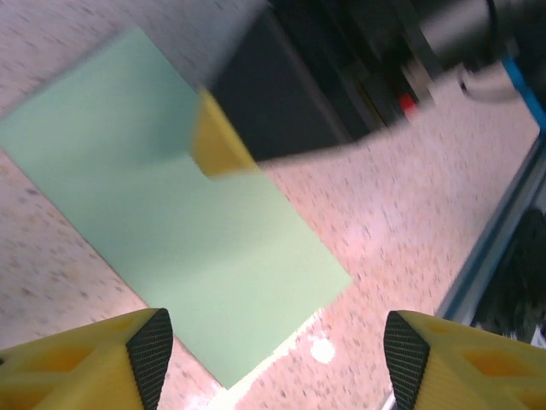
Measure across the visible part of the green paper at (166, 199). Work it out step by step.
Actual size ≈ 21.4 cm
Endpoints: (62, 78), (286, 337)
Apparent size = √((286 − 62)² + (337 − 78)²) = 342 px
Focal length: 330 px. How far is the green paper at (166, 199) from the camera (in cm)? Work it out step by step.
Depth = focal length × actual size ÷ apparent size = 330 × 21.4 ÷ 342 = 20.6 cm
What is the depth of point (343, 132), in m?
0.117
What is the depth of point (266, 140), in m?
0.122
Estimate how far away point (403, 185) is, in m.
0.317
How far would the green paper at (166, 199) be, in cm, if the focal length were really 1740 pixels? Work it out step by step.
Depth = focal length × actual size ÷ apparent size = 1740 × 21.4 ÷ 342 = 108.9 cm
